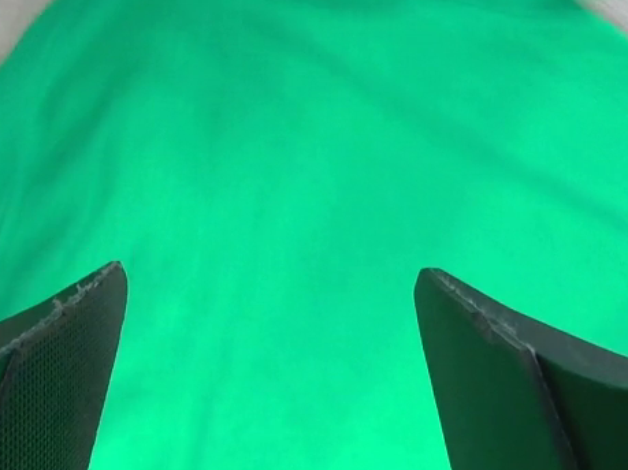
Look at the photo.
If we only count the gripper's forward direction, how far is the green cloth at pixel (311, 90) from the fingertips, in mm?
148 millimetres
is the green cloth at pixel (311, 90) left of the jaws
no
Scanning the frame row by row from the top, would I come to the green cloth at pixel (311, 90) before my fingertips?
yes
